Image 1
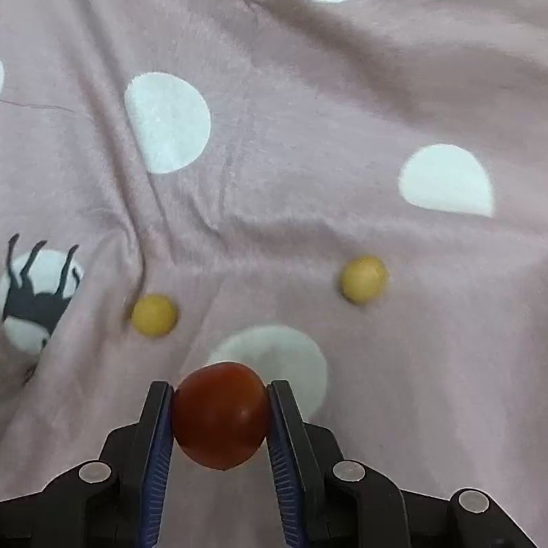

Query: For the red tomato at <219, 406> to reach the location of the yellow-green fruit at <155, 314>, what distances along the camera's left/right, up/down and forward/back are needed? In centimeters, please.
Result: 3.8 cm left, 1.5 cm up and 13.7 cm forward
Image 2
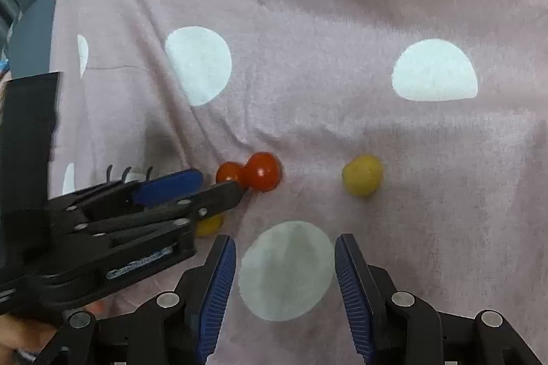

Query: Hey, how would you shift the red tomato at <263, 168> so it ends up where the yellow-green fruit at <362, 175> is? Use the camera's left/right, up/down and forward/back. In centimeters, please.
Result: 6.6 cm right, 0.3 cm down and 4.1 cm back
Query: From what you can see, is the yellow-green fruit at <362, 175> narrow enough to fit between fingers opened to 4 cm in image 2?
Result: yes
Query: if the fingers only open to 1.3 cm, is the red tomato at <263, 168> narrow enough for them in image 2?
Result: no
